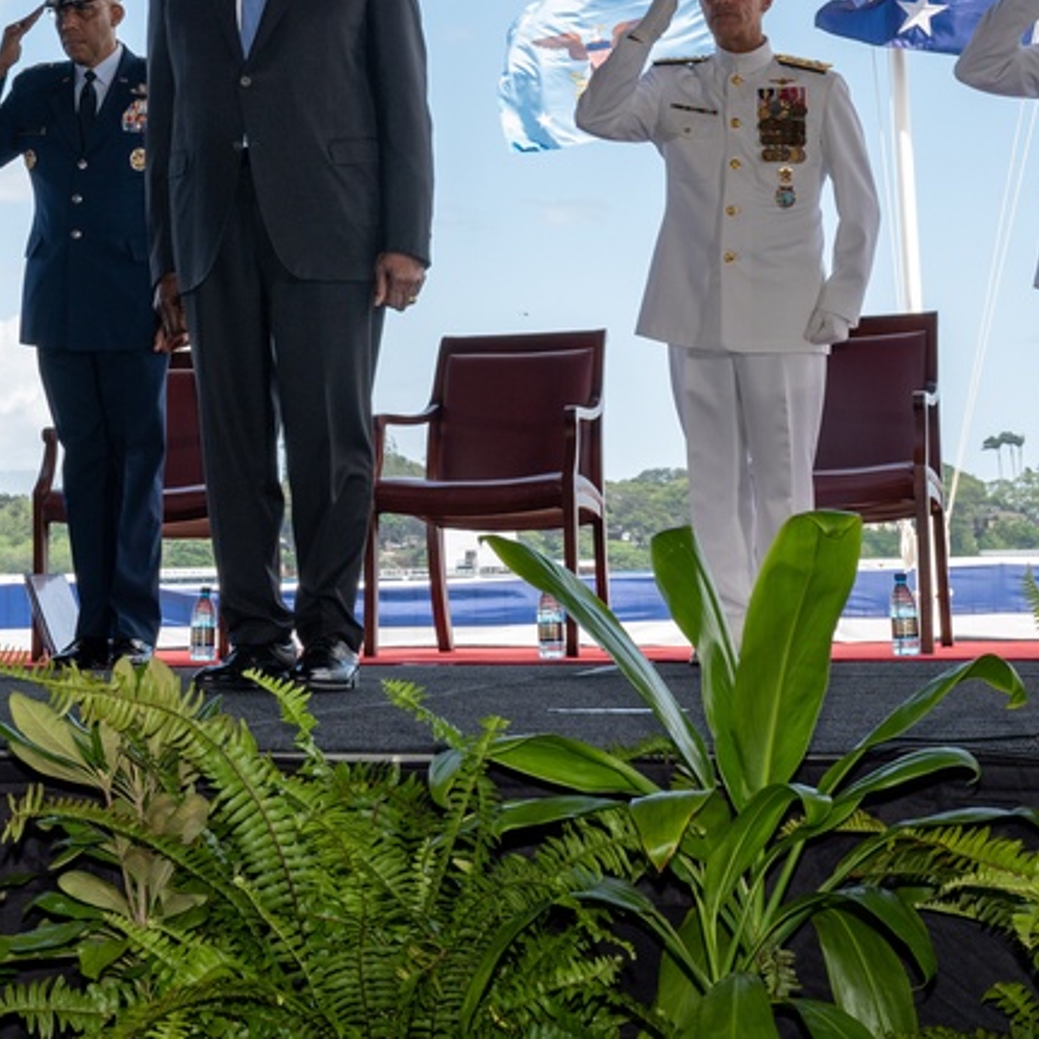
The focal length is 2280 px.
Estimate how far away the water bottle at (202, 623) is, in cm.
520.3
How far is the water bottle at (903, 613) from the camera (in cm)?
539.1
